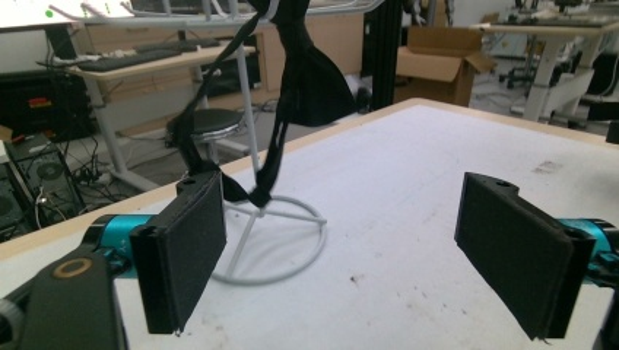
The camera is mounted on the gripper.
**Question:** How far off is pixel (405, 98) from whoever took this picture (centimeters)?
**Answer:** 217.1 cm

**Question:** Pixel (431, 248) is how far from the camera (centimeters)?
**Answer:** 30.3 cm

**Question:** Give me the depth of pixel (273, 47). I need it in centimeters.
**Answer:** 274.2 cm

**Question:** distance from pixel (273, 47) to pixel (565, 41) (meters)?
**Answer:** 2.023 m

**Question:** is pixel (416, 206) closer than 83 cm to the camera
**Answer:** yes

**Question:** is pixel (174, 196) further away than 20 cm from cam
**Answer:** yes

